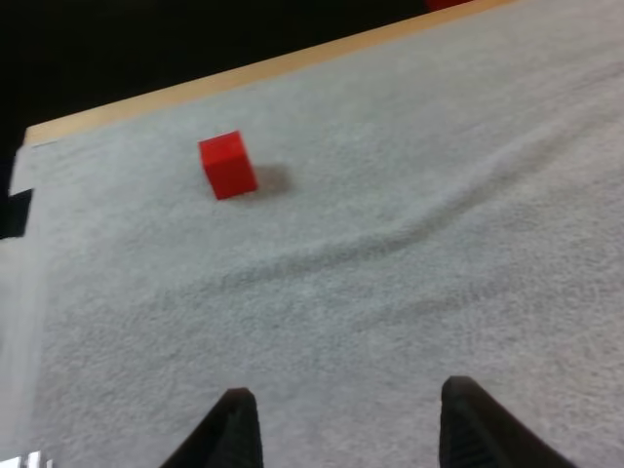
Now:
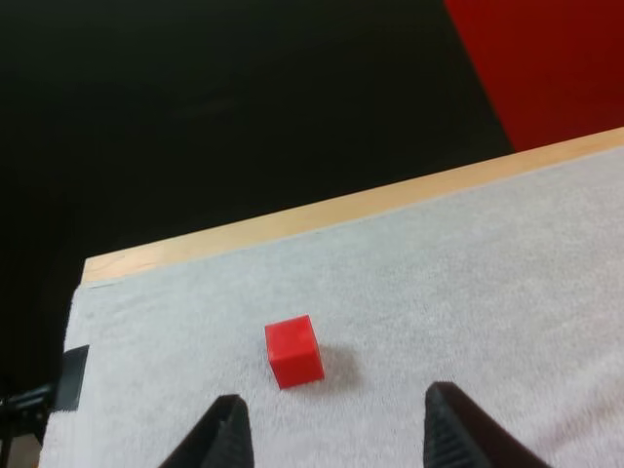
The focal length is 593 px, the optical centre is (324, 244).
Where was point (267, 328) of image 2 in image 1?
[201, 143]
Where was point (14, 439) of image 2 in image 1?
out of view
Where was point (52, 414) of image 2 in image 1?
[1, 241]
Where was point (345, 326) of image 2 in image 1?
[278, 150]
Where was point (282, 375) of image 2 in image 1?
[217, 183]
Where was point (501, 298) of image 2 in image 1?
[420, 115]
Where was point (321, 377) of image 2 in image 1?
[255, 188]
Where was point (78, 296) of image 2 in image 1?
[21, 155]
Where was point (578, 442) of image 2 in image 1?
[484, 205]
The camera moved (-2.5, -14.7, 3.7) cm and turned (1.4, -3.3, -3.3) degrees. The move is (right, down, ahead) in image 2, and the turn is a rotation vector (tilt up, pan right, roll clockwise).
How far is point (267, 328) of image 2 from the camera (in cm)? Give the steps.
In image 1: (201, 143)
Lens distortion: small
With the camera's turn undone = (201, 143) rotated by (-1.4, 3.3, 3.3) degrees = (242, 153)
Shift in y = 153 - 328 = -175 px
Pixels from centre = 153 - 244 = -91 px
Depth = (focal length × move down - pixels from centre × move ahead) / shift = (593 × (-14.7) - (-91) × 3.7) / (-175) = (-8717.1 - (-336.7)) / (-175) = -8380.4 / (-175) = 47.9 cm
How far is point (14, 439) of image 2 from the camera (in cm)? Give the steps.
In image 1: out of view, so can't triangulate
Depth by eye ≈ 50.5 cm
